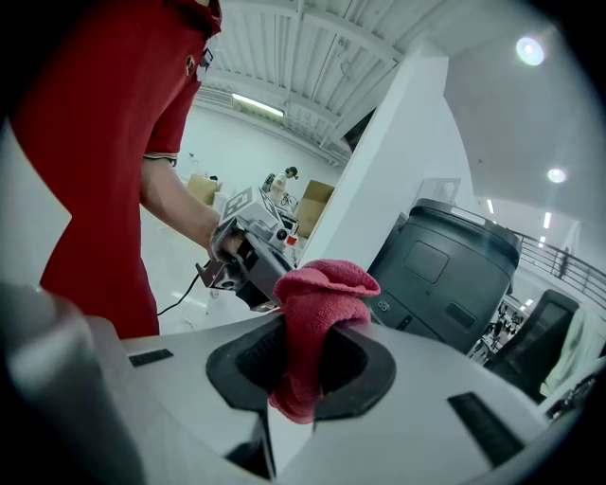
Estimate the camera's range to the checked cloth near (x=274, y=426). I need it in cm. Checked cloth not visible.
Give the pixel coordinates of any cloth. (x=317, y=308)
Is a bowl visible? No.
